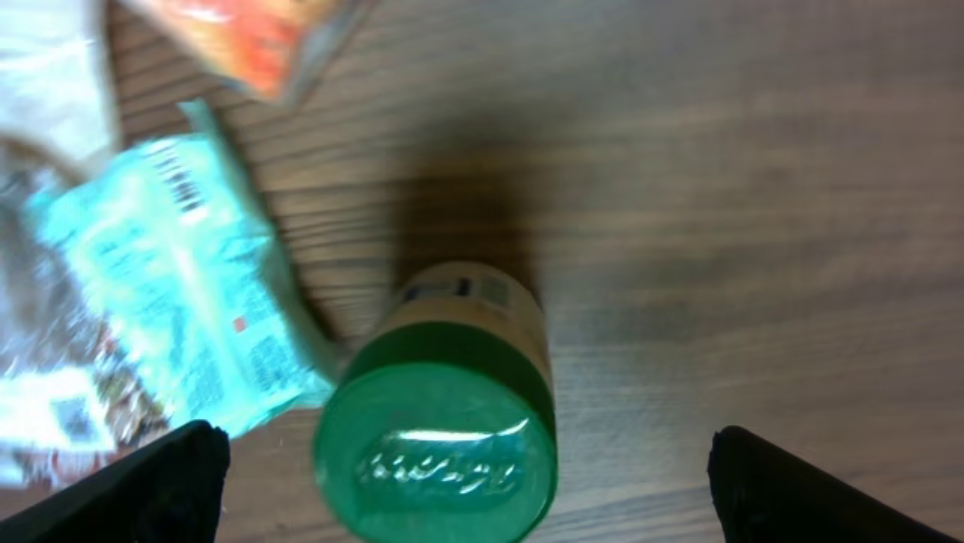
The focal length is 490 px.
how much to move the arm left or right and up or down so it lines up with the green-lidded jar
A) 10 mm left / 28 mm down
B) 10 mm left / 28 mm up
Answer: A
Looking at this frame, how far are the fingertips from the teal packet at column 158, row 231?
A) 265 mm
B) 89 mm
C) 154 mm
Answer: C
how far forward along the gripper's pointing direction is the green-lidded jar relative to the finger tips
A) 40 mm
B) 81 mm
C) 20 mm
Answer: C
